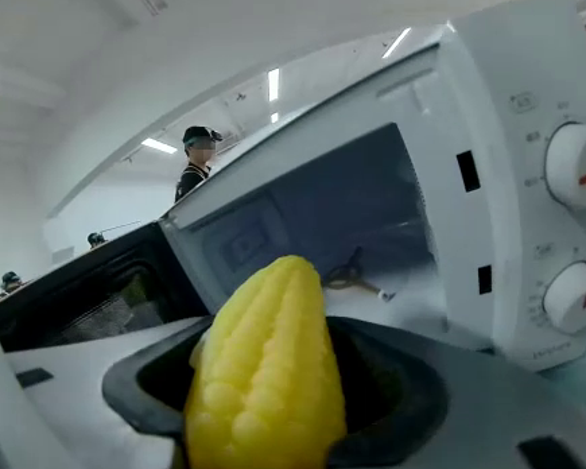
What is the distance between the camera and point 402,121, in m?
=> 0.106 m
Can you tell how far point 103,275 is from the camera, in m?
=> 0.176 m
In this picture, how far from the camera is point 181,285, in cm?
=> 24.7 cm
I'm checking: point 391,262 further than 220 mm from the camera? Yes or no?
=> yes
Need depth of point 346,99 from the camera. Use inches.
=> 4.1 in
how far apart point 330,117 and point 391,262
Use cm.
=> 23.8 cm
